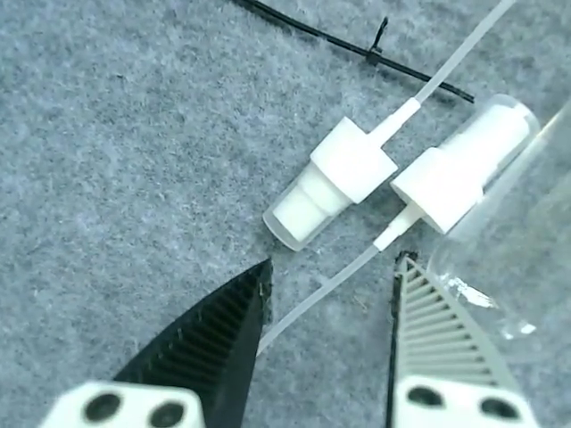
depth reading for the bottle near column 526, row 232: 138 millimeters
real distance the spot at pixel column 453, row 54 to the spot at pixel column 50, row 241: 156 millimeters
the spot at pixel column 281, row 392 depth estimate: 155 millimeters
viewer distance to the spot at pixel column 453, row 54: 130 millimeters
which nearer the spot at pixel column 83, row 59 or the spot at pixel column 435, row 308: the spot at pixel column 435, row 308
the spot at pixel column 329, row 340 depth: 150 millimeters
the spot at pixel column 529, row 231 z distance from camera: 138 millimeters
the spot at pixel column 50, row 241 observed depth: 151 millimeters
